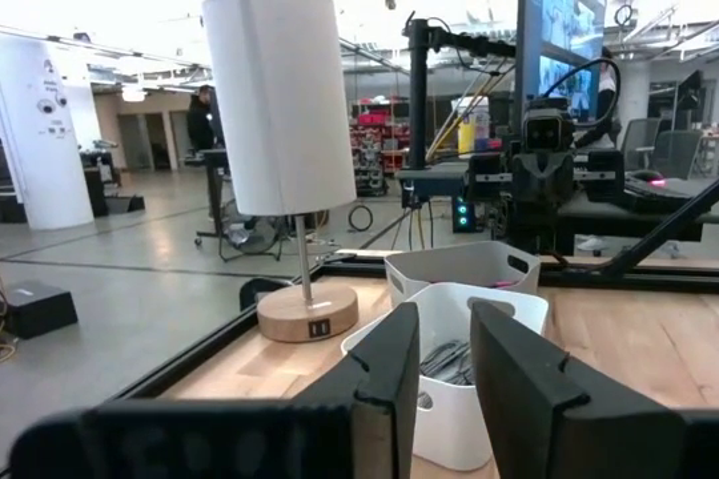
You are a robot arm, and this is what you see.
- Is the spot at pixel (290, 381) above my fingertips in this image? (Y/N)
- N.
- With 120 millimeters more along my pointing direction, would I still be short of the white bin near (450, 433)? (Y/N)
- Y
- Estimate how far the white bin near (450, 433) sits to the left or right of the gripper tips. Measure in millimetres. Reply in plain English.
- Just about 23 millimeters to the right.
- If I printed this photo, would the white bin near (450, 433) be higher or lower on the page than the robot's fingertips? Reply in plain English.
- The white bin near (450, 433) is lower in the photo.
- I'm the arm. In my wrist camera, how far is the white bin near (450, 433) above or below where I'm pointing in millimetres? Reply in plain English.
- Moving 188 millimeters down aligns it.
